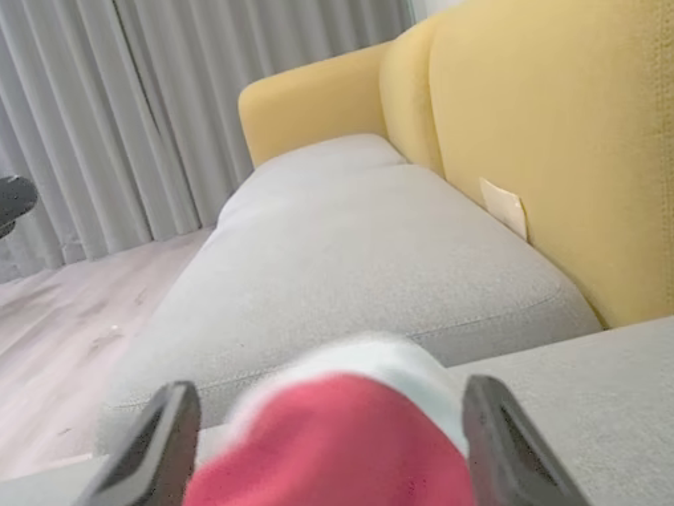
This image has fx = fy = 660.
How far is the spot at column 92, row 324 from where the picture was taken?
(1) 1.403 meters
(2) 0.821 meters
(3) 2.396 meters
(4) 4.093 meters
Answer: 3
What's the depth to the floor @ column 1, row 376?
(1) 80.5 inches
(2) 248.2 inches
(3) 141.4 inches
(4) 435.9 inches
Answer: 1
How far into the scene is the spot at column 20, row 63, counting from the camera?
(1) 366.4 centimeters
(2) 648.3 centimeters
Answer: 1
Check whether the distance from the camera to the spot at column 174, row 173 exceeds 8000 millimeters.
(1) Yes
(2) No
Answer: 2
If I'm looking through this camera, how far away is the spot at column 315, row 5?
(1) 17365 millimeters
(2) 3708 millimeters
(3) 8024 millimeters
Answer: 2
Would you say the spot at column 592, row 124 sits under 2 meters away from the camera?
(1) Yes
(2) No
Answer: 1
